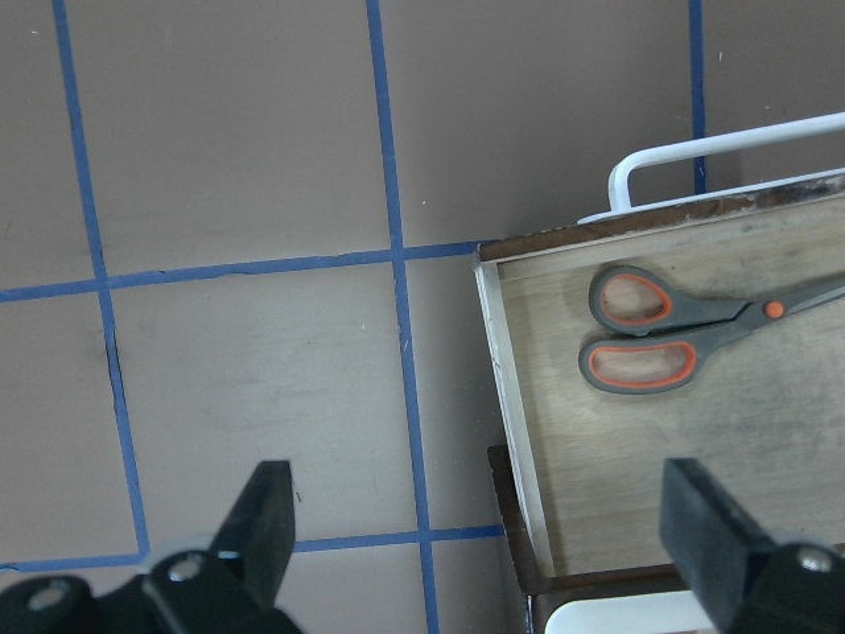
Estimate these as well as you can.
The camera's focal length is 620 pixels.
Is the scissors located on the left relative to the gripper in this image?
no
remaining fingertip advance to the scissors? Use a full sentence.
The approach-axis offset between the TCP and the scissors is 22 cm.
